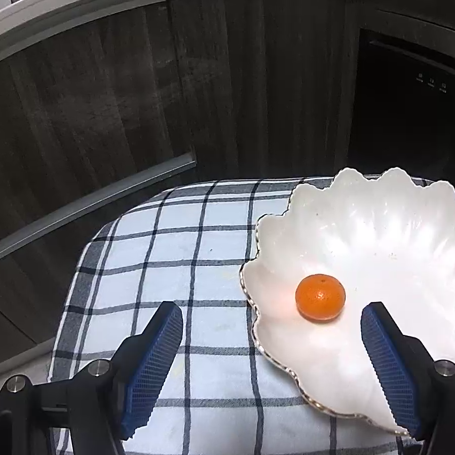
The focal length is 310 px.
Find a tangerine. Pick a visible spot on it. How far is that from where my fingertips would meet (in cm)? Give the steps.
Where the fingertips would meet: pixel (271, 308), depth ≈ 13.1 cm
Tangerine: pixel (318, 294), depth ≈ 26.9 cm
Ahead = object depth - fingertip depth = 26.9 - 13.1 = 13.8 cm
Right of the fingertips ≈ 4.2 cm
Down from the fingertips ≈ 2.4 cm
Total distance = √(ahead² + right² + down²) = √(13.8² + 4.2² + 2.4²) = 14.6 cm
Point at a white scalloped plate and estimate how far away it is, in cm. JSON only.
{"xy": [400, 243], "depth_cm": 34.5}
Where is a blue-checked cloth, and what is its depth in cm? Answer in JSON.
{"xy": [231, 422], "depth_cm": 22.6}
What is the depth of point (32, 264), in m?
0.515
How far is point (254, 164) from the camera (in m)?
0.717
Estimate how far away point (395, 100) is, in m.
0.589
